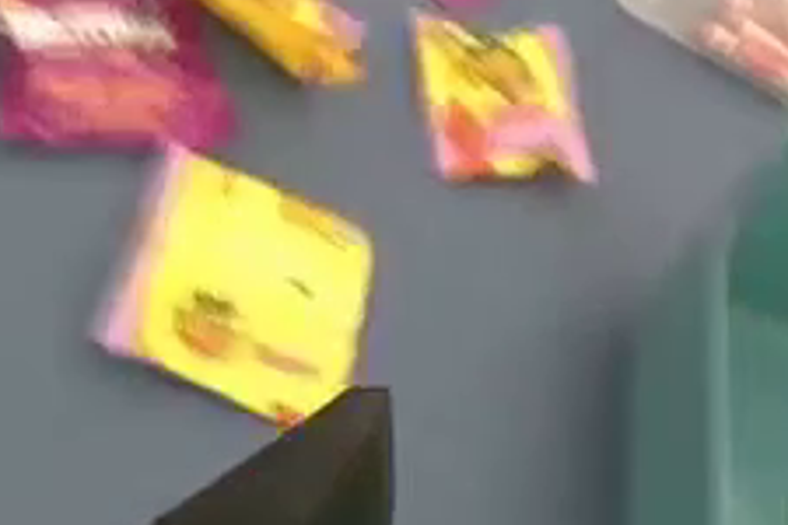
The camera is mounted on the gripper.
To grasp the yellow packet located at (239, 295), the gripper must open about 3.0 in.
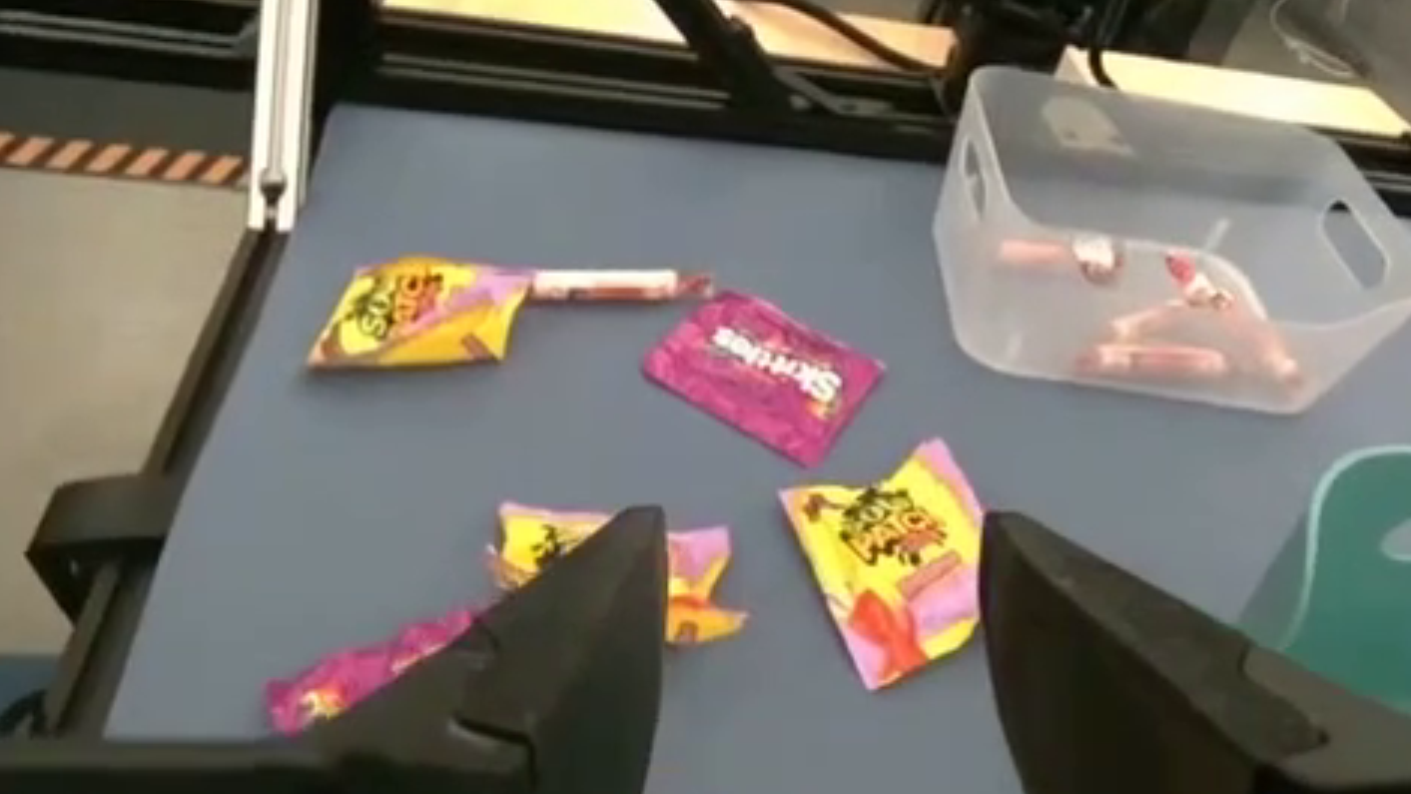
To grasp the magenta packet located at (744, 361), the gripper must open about 3.2 in.
